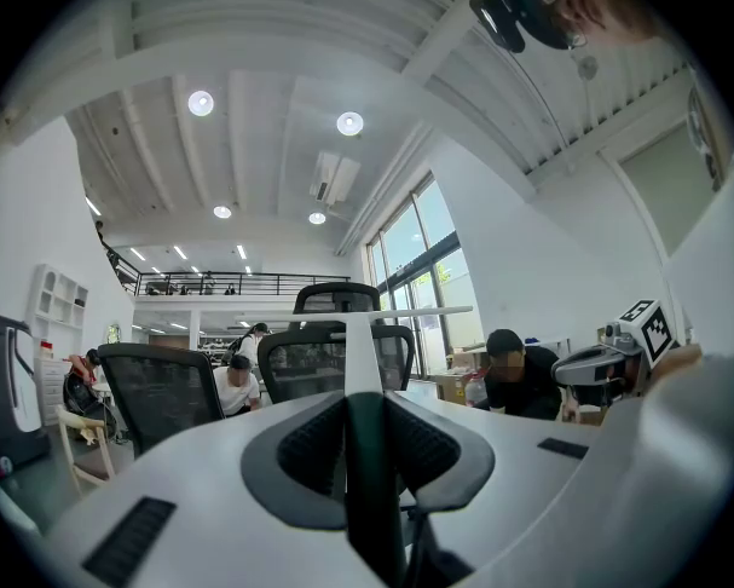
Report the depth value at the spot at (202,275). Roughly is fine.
4.3 m
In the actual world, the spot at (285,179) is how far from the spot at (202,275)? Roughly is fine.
3.7 m
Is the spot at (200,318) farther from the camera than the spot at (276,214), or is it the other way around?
the spot at (276,214)
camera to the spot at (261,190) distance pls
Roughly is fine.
4.5 m
